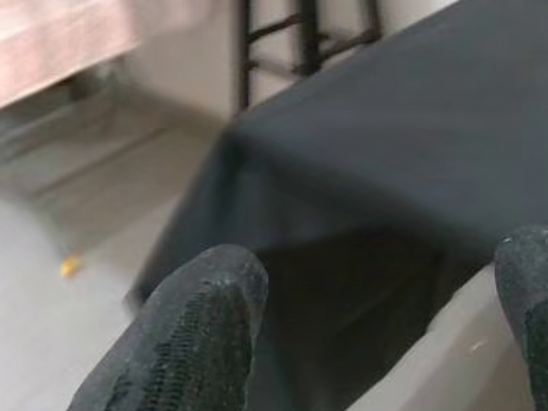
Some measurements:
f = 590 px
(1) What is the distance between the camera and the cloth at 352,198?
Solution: 0.295 m
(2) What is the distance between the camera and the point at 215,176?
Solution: 0.355 m
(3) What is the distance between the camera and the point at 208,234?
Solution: 0.369 m
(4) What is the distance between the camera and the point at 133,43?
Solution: 1.064 m
